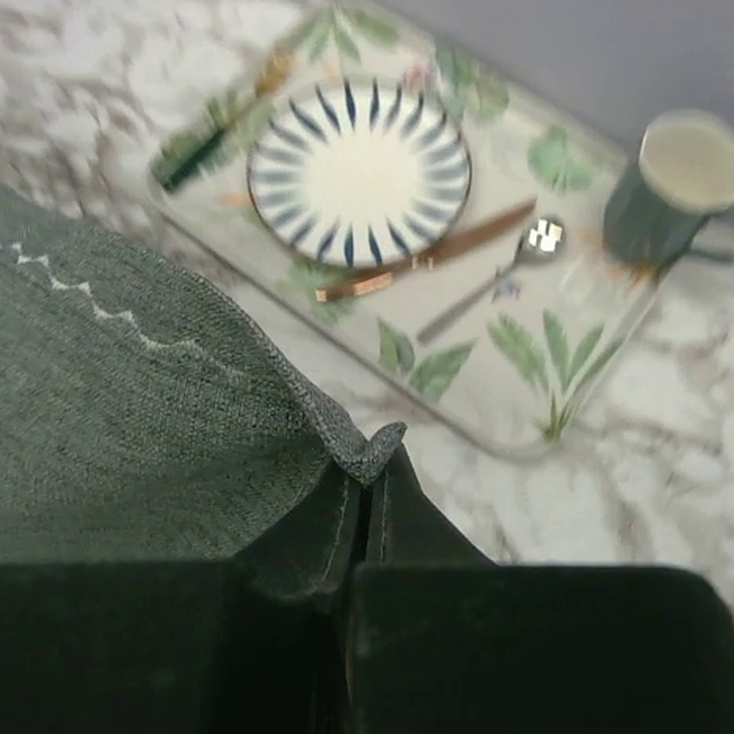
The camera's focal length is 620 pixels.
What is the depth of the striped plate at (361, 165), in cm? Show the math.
Actual span ≈ 20.1 cm
Edges: (251, 156), (468, 192)
Apparent span = √((468 - 251)² + (192 - 156)²) = 220 px
Depth = focal length · actual span / apparent span = 620 · 20.1 / 220 = 56.6 cm
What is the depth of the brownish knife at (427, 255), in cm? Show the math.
Actual span ≈ 20.8 cm
Edges: (320, 300), (530, 213)
Apparent span = √((530 - 320)² + (300 - 213)²) = 227 px
Depth = focal length · actual span / apparent span = 620 · 20.8 / 227 = 56.8 cm
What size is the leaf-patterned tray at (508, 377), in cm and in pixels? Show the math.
Actual span ≈ 44.7 cm
Edges: (242, 80), (620, 347)
Apparent span = √((620 - 242)² + (347 - 80)²) = 463 px
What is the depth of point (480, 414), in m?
0.509
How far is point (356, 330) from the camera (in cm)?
52.9
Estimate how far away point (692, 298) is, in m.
0.550
